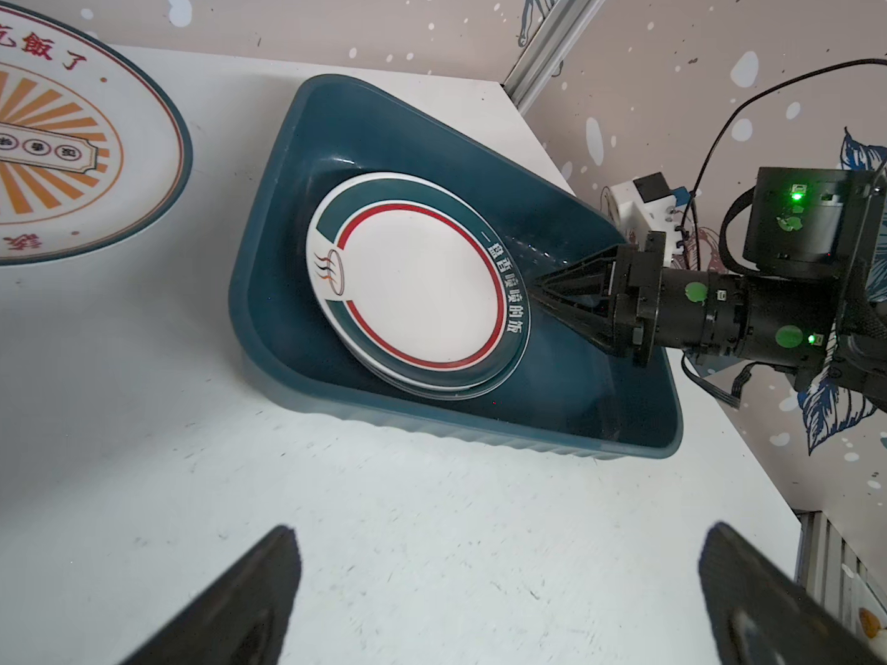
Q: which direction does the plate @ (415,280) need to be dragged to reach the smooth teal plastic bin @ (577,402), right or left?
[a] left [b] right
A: [b] right
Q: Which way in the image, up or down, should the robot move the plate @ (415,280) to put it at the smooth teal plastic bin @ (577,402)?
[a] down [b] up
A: [a] down
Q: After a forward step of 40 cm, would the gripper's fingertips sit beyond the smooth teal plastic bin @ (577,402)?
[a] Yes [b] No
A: [a] Yes
